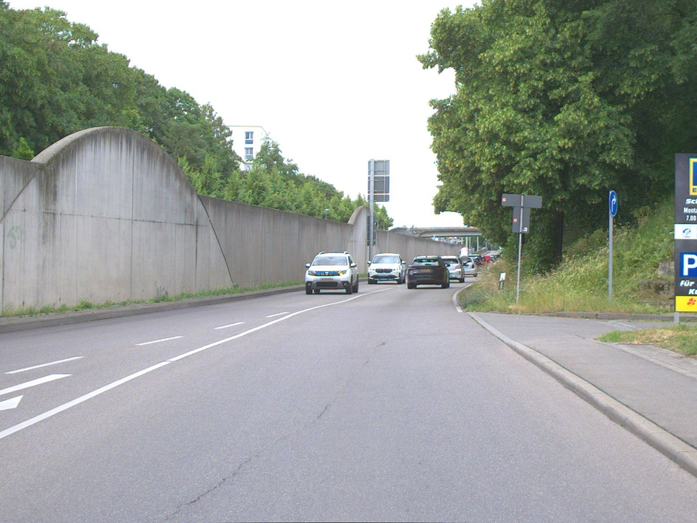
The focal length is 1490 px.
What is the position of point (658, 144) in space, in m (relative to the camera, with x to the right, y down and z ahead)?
(9.15, -3.43, 44.14)

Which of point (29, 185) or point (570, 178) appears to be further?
point (570, 178)

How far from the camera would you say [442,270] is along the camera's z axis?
65.8 meters

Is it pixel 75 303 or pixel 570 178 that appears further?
pixel 570 178

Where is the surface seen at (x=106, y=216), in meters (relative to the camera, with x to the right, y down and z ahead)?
(-5.98, -1.10, 36.88)

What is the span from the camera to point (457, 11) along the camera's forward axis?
1743 inches

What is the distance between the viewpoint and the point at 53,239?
32.8m

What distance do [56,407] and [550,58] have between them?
30.8 m

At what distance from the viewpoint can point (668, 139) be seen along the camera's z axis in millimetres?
43839

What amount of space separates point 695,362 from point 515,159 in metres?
23.1

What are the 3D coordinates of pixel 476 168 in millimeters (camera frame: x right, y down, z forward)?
(3754, -2700, 43847)

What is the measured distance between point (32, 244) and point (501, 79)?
19384 mm

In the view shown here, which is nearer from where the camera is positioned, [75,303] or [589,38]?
[75,303]

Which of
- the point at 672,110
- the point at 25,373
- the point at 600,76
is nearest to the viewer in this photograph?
the point at 25,373

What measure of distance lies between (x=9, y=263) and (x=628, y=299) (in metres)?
14.0

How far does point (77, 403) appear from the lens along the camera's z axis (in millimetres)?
14574

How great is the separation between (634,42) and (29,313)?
1978 centimetres

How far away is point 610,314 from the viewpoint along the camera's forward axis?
34176 millimetres

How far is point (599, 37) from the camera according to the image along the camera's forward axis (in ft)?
141

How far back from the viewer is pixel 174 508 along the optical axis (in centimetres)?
870

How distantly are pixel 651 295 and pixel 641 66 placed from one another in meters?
8.08

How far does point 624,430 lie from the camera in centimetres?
1254

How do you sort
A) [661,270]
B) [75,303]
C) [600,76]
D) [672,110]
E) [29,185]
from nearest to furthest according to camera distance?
[29,185]
[75,303]
[661,270]
[600,76]
[672,110]
